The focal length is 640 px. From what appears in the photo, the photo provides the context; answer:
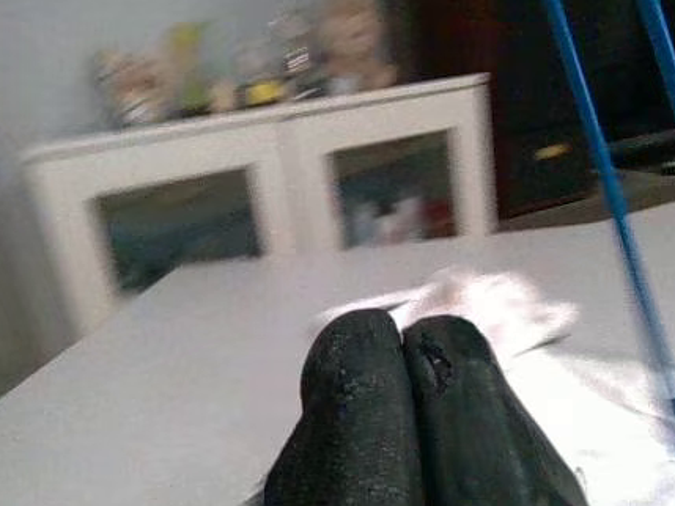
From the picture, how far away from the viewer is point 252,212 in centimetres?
98.0

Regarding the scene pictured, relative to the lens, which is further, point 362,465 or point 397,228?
point 397,228

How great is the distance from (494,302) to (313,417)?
0.410m

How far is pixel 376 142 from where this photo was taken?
1.034 m

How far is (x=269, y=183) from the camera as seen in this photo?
980 millimetres

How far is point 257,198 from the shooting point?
97.7 cm

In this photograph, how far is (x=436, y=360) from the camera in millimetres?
81

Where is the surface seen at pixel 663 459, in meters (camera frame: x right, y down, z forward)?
(0.155, 0.098, 0.294)

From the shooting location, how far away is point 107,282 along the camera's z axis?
36.43 inches

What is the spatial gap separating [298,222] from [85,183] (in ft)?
1.015

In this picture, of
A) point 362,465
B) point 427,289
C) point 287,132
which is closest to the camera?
point 362,465

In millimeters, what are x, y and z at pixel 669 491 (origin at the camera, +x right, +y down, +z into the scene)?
(147, 105, 272)

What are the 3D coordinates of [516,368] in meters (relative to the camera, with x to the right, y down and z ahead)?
(0.116, 0.075, 0.407)

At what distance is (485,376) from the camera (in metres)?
0.076

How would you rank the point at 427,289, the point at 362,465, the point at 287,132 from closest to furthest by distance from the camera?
the point at 362,465, the point at 427,289, the point at 287,132

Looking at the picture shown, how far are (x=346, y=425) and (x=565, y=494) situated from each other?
0.077 feet

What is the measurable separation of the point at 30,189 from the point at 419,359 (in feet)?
3.006

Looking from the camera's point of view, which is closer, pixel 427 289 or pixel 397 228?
pixel 427 289

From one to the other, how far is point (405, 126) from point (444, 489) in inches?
40.05

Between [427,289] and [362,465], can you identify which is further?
[427,289]

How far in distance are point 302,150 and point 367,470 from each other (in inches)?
37.30

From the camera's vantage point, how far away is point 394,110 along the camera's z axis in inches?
40.84

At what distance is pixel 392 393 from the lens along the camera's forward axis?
7.2 centimetres
